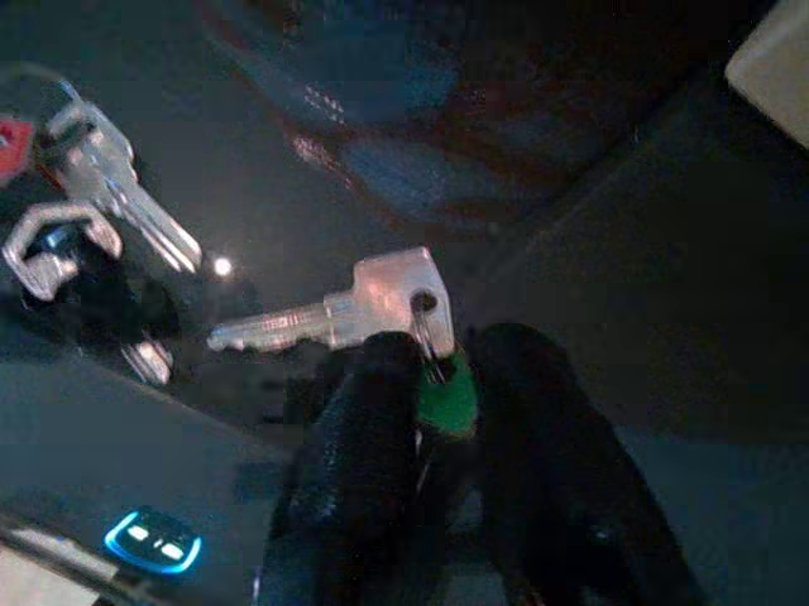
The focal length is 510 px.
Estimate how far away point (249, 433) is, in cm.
11.4
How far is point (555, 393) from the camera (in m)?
0.074
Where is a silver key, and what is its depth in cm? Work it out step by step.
Location: (96, 173)
Endpoints: (58, 114), (172, 266)
Apparent size = √((172 − 58)² + (266 − 114)²) = 190 px
True size ≈ 4.4 cm
Depth = focal length × true size / apparent size = 510 × 4.4 / 190 = 11.8 cm
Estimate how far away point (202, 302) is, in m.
0.117
